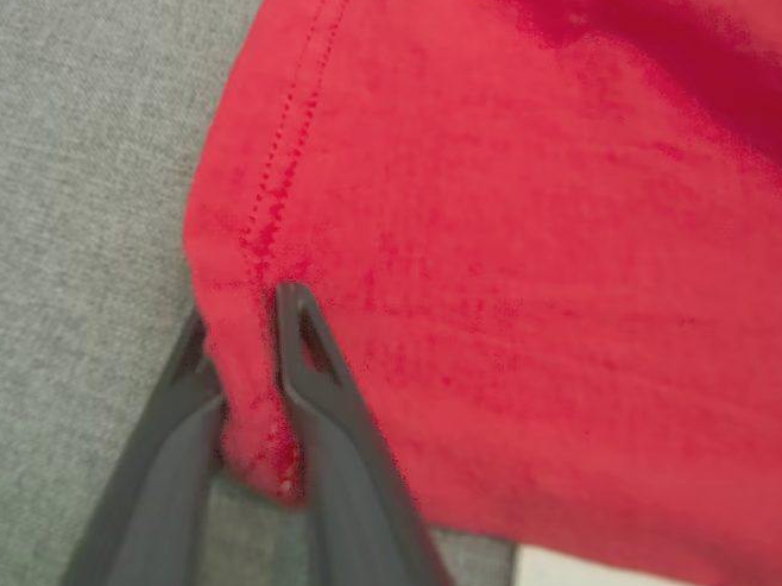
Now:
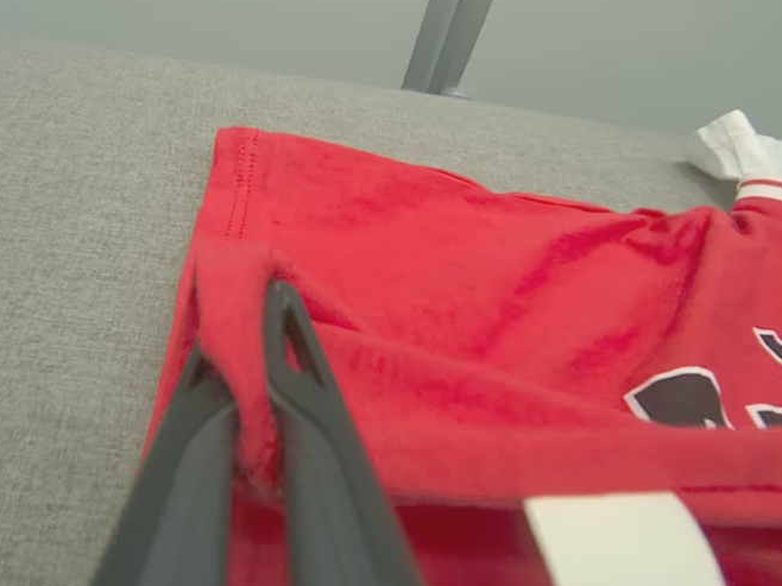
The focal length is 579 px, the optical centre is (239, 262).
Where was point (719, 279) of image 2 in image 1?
out of view
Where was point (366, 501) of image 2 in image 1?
on the gripper
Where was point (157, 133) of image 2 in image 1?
out of view
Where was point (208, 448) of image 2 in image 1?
on the gripper
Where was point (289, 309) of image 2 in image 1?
on the gripper
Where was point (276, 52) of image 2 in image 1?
out of view
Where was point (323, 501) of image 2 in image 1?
on the gripper
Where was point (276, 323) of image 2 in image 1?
on the gripper
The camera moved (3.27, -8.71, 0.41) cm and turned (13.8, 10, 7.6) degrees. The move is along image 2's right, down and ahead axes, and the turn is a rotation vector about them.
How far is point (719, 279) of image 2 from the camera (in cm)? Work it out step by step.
Match in image 1: out of view, so can't triangulate
Depth ≈ 21.2 cm
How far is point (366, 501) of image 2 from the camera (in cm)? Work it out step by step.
Match in image 1: it moves with the camera, so can't triangulate
Depth ≈ 6.5 cm
